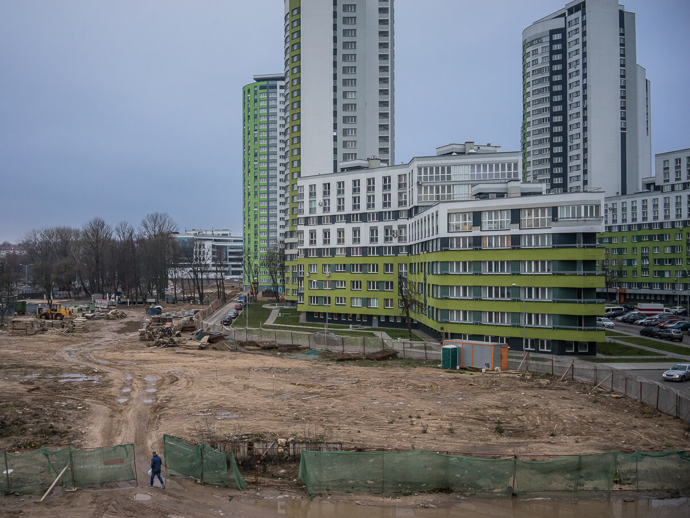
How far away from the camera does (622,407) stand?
98.3 feet

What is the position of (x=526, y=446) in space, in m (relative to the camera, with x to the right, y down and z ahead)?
(7.99, 8.27, 23.20)

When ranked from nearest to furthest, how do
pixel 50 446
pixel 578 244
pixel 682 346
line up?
pixel 50 446
pixel 578 244
pixel 682 346

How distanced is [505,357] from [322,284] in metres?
39.4

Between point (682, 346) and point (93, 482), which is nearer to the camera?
point (93, 482)

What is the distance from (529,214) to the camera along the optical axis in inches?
1930

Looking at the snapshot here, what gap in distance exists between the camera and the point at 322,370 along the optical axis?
42.0 m

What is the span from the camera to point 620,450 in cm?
2255

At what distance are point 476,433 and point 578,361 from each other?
17.1 m

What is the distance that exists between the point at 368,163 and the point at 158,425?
57843 mm

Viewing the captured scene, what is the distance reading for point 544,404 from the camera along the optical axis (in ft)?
100

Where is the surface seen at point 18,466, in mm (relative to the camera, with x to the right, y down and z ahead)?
(-11504, 7295, 18547)

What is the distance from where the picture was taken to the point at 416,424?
86.2 feet

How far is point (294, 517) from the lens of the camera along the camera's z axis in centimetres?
1672

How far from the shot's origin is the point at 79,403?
102 feet

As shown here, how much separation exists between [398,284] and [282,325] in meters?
17.0

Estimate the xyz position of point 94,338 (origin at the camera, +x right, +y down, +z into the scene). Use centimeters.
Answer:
(-3019, 953, 6353)

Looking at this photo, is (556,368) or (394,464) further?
(556,368)

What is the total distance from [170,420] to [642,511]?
845 inches

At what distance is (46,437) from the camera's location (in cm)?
2450

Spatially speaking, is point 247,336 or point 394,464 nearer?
point 394,464

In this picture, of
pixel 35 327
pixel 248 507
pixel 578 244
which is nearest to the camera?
pixel 248 507

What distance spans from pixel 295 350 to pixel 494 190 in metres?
25.9
